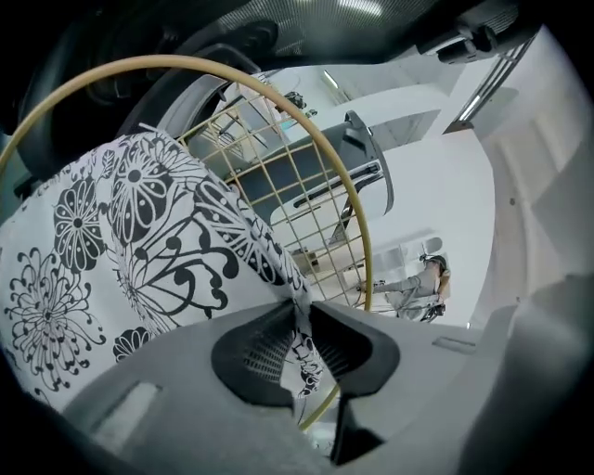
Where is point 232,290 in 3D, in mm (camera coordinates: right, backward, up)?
(-50, -97, -42)

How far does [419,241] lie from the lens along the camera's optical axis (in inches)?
55.59

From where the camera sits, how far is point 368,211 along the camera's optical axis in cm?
78.7

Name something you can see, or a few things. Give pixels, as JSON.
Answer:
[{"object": "cushion", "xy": [111, 241]}]

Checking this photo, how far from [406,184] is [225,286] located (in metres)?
2.291

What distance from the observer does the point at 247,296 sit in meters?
0.098

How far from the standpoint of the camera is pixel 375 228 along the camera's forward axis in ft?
5.771

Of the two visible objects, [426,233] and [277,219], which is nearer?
[277,219]

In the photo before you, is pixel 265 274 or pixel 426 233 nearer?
pixel 265 274

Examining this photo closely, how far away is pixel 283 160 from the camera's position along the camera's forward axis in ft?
2.469

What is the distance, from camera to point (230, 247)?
0.101 meters

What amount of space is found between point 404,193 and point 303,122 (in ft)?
6.911

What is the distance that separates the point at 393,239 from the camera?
1.658 metres

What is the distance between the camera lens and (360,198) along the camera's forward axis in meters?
0.741

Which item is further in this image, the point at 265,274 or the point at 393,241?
the point at 393,241

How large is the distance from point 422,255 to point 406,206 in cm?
68.1

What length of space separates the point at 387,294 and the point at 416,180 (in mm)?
1691

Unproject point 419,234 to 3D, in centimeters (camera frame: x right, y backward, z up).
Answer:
(158.8, -151.1, 1.4)
